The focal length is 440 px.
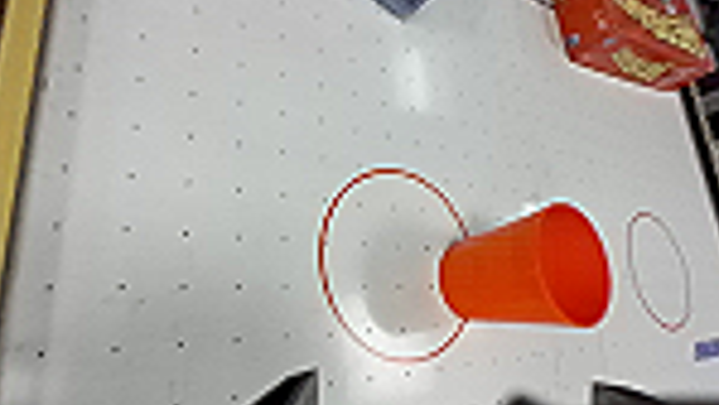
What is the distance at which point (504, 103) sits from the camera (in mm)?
385

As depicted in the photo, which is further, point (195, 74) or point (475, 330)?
point (475, 330)

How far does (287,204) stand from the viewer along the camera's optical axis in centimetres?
24.9

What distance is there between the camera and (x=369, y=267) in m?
0.267

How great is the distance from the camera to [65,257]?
18.8 cm

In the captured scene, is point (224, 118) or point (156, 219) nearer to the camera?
point (156, 219)

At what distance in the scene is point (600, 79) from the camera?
19.68 inches

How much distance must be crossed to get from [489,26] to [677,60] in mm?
288

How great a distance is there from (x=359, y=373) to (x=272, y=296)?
0.067 m

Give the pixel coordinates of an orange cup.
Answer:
[528,267]

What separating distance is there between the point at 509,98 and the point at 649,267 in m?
0.241

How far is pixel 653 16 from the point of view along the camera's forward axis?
494mm

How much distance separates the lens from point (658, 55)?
0.497 m

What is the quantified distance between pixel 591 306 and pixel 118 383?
24.7cm

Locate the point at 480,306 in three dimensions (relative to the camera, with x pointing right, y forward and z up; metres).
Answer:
(0.074, 0.265, -0.064)

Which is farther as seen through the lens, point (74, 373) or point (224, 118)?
point (224, 118)

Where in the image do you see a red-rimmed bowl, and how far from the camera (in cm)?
(373, 277), 26.7 cm

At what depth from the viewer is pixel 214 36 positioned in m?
0.254

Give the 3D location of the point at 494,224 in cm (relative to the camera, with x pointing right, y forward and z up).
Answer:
(10.6, 33.8, -1.7)

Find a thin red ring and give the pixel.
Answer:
(658, 272)
